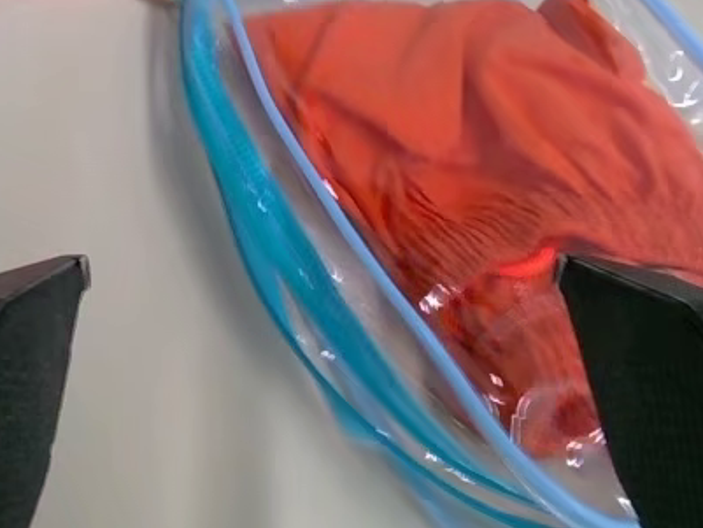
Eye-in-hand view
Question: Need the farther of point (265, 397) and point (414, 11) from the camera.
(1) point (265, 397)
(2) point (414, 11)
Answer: 2

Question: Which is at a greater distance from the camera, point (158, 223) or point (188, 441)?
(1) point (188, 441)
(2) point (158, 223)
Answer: 2

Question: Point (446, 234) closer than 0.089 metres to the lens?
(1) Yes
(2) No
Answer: 2

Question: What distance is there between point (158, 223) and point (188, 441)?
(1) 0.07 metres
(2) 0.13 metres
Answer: 1

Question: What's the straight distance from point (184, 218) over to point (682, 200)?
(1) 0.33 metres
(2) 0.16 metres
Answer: 2

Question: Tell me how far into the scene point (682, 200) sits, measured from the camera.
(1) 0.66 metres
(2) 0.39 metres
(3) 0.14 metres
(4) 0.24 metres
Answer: 4

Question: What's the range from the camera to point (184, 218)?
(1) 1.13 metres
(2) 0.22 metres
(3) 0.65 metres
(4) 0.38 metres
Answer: 2

